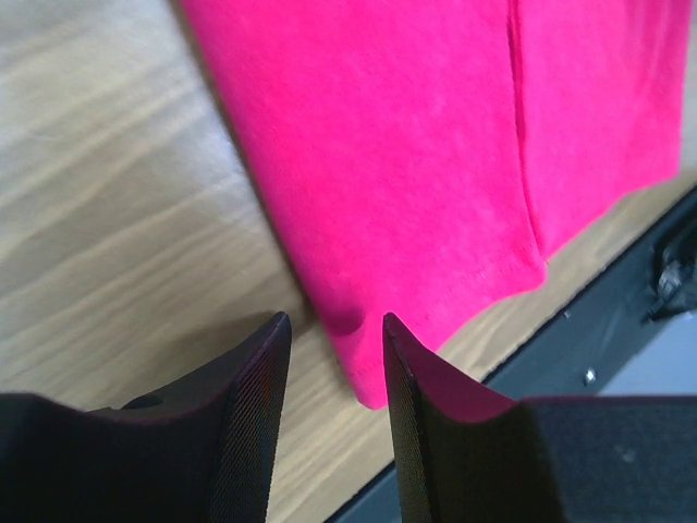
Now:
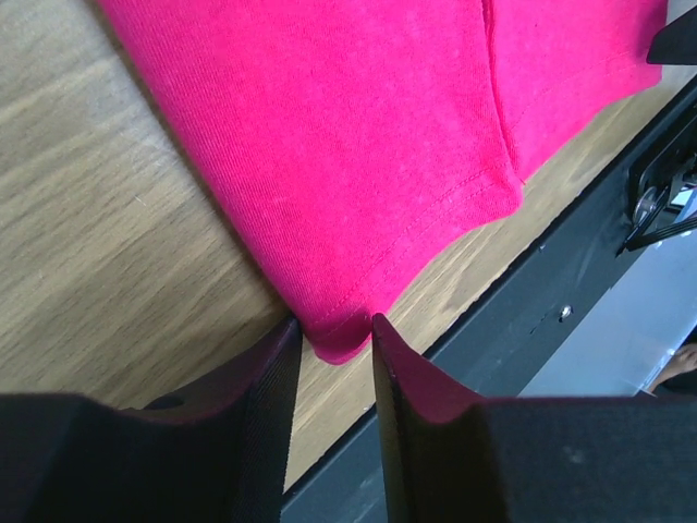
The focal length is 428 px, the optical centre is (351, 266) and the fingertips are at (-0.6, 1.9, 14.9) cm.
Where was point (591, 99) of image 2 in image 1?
[612, 189]
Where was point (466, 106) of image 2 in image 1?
[500, 199]
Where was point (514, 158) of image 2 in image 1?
[540, 242]
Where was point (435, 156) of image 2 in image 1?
[471, 239]
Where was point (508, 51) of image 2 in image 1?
[536, 155]
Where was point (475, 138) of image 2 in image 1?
[506, 225]
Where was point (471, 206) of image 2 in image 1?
[500, 280]
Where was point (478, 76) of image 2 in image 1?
[510, 176]
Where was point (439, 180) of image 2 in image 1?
[474, 258]
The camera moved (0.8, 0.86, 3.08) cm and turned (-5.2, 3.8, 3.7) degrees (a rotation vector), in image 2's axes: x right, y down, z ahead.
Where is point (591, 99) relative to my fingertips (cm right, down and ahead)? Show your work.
Match in image 1: (612, 189)
Lens distortion: small
With the camera's turn undone = (612, 189) rotated by (5.2, -3.8, -3.7) degrees = (573, 136)
Parallax in y = 136 - 99 = 37 px
Pixels from centre = 136 - 266 = -130 px
Depth = (focal length × move down - pixels from centre × move ahead) / parallax = (428 × 0.86 - (-130) × 3.08) / 37 = (368.08 - (-400.4)) / 37 = 768.48 / 37 = 20.8 cm
Right of the camera ≈ 11.9 cm
Down from the camera ≈ -8.2 cm
From the fingertips = (right, down, depth) - fingertips = (11.9, -8.2, 20.8) - (-0.6, 1.9, 14.9) = (12.5, -10.1, 5.9) cm
Between the fingers? no
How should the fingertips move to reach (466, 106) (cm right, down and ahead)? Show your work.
Match in image 1: (500, 199)
Lens distortion: small
With the camera's turn undone = (500, 199) rotated by (5.2, -3.8, -3.7) degrees = (466, 152)
Parallax in y = 152 - 106 = 46 px
Pixels from centre = 152 - 266 = -114 px
Depth = (focal length × move down - pixels from centre × move ahead) / parallax = (428 × 0.86 - (-114) × 3.08) / 46 = (368.08 - (-351.12)) / 46 = 719.2 / 46 = 15.6 cm
Right of the camera = (x - centre x) × depth / focal length = (466 - 351) × 15.6 / 428 = 4.2 cm
Down from the camera = (y - centre y) × depth / focal length = (106 - 266) × 15.6 / 428 = -5.8 cm
From the fingertips = (right, down, depth) - fingertips = (4.2, -5.8, 15.6) - (-0.6, 1.9, 14.9) = (4.8, -7.7, 0.7) cm
Between the fingers? no
